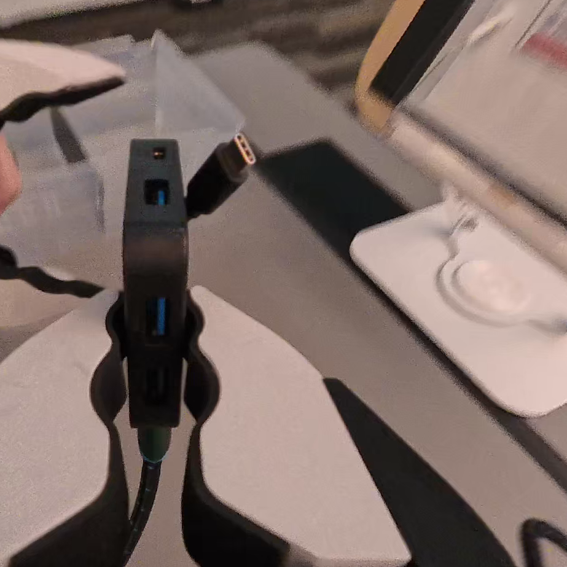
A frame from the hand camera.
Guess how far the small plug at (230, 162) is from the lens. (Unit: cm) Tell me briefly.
The camera is separated from the small plug at (230, 162) by 11.5 cm.
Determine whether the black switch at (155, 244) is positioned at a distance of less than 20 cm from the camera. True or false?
true
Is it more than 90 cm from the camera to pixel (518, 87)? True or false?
false
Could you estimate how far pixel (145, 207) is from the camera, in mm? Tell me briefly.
Pixel (145, 207) lies at roughly 100 mm from the camera.
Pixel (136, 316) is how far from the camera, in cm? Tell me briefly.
Pixel (136, 316) lies at roughly 10.1 cm from the camera.
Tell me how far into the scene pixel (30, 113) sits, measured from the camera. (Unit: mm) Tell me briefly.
In camera coordinates, pixel (30, 113) has a depth of 168 mm.
